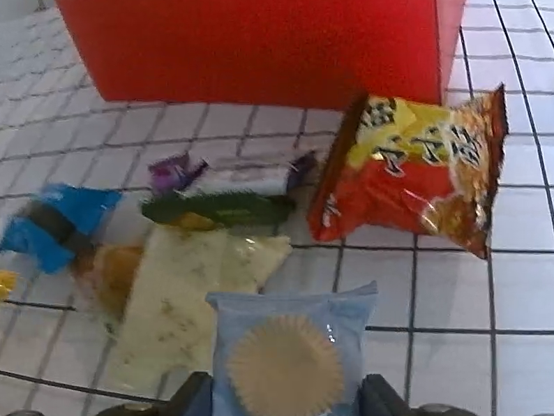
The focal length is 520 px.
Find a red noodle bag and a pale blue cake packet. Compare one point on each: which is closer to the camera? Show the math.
Red noodle bag: at (412, 173), depth ≈ 22.4 cm
Pale blue cake packet: at (289, 403), depth ≈ 12.4 cm
Depths: 12.4 < 22.4
Answer: pale blue cake packet
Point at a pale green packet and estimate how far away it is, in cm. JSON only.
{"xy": [188, 306], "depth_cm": 21.4}
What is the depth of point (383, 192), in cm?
23.0
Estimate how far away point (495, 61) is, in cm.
34.5
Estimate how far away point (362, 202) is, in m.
0.235
